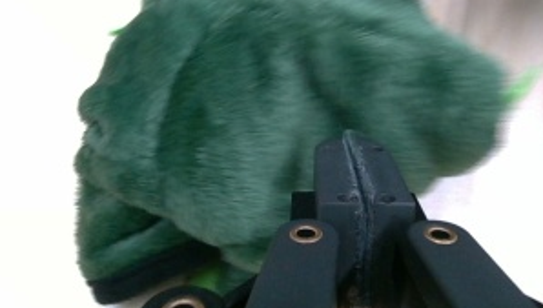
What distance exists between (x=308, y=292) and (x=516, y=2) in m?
0.26

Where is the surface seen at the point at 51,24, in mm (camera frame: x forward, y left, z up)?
(216, 113, 67)

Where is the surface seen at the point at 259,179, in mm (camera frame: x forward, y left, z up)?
(126, 3, -8)

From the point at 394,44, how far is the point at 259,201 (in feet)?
0.21

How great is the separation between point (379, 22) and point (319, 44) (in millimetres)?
20

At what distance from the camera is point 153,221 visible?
0.15m

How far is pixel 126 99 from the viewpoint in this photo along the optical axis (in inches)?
5.21

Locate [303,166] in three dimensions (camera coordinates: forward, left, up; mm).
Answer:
(116, -10, -4)

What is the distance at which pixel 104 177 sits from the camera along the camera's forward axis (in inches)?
5.26

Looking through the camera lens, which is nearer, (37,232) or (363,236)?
(363,236)

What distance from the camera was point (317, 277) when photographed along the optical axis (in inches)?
2.39

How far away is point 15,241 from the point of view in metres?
0.16

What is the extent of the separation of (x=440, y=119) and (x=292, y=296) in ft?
0.26

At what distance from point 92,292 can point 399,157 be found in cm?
11.6

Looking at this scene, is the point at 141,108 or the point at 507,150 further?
the point at 507,150

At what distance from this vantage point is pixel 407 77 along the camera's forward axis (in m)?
0.12

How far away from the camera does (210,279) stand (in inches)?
5.83

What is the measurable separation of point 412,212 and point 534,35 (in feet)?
0.71

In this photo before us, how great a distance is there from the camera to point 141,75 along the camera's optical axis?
13.1 cm

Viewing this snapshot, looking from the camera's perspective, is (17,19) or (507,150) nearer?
(507,150)

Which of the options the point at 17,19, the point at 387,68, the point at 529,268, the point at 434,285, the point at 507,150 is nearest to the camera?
the point at 434,285

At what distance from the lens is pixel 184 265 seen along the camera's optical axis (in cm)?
14.0

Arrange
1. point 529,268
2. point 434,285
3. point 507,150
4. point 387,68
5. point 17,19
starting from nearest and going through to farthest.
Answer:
1. point 434,285
2. point 387,68
3. point 529,268
4. point 507,150
5. point 17,19
